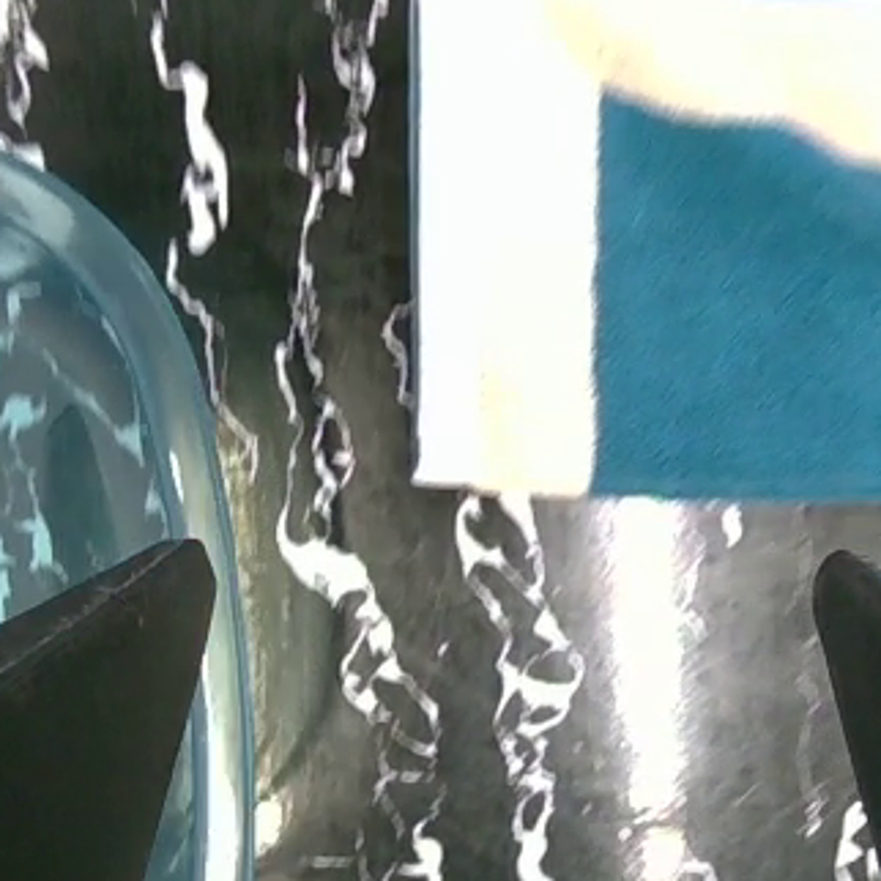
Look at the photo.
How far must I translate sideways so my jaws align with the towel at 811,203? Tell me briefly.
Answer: From here, 86 millimetres right.
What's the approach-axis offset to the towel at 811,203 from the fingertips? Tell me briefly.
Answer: Close to 180 millimetres.
